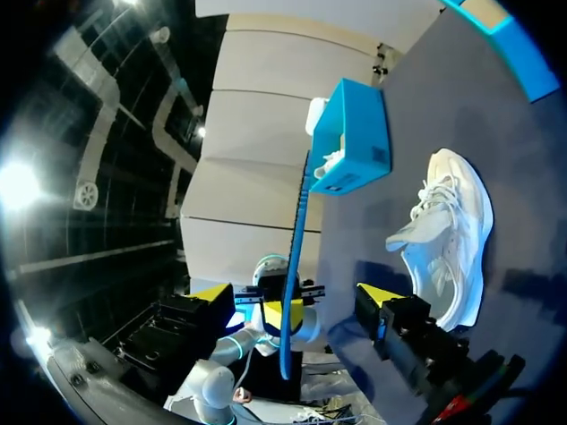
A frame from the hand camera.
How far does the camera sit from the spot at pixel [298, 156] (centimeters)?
About 198.4 centimeters.
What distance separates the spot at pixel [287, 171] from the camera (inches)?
About 77.3 inches.
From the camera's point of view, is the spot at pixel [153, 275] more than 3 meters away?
Yes.
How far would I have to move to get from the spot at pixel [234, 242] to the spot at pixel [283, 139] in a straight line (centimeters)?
About 119.0 centimeters.
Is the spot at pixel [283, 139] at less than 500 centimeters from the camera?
Yes.
